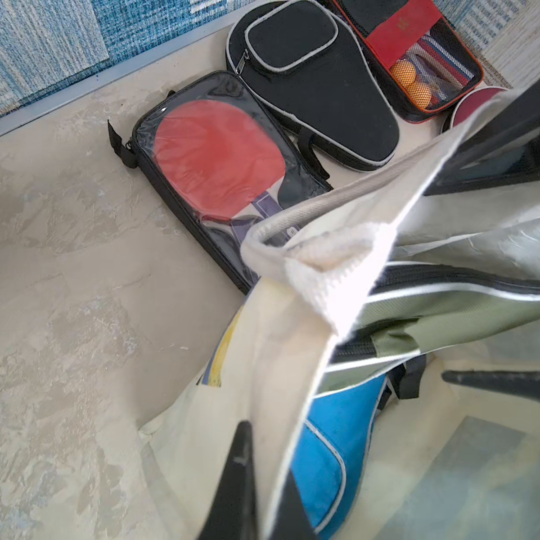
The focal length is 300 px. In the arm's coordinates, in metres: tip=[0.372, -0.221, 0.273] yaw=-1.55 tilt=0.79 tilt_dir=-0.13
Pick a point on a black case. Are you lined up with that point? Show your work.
Black case: at (219, 87)
Where the gripper would land if lowered vertically: (258, 432)
Gap right in the picture ≈ -0.018 m
Gap up in the picture ≈ 0.347 m
Picture right, in the arm's axes = (cos(yaw), sin(yaw)) = (cos(-1.55), sin(-1.55)) = (0.021, -1.000)
Picture up, in the arm's axes = (-sin(yaw), cos(yaw)) = (1.000, 0.021)
Move = gap right × picture right + gap up × picture up = -0.018 × (0.021, -1.000) + 0.347 × (1.000, 0.021) = (0.347, 0.025) m
Target = tip + move = (0.372, -0.221) + (0.347, 0.025) = (0.719, -0.196) m
Length of the move = √(0.347² + 0.025²) = 0.348 m
Lined up (within 0.02 m)? 0.348 ≥ 0.02, so no
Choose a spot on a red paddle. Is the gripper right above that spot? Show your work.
Red paddle: at (219, 160)
Where the gripper would land if lowered vertically: (258, 432)
Gap right in the picture ≈ -0.014 m
Gap up in the picture ≈ 0.245 m
Picture right, in the arm's axes = (cos(yaw), sin(yaw)) = (cos(-1.55), sin(-1.55)) = (0.021, -1.000)
Picture up, in the arm's axes = (-sin(yaw), cos(yaw)) = (1.000, 0.021)
Move = gap right × picture right + gap up × picture up = -0.014 × (0.021, -1.000) + 0.245 × (1.000, 0.021) = (0.245, 0.019) m
Target = tip + move = (0.372, -0.221) + (0.245, 0.019) = (0.617, -0.202) m
Length of the move = √(0.245² + 0.019²) = 0.246 m
Lined up (within 0.02 m)? 0.246 ≥ 0.02, so no
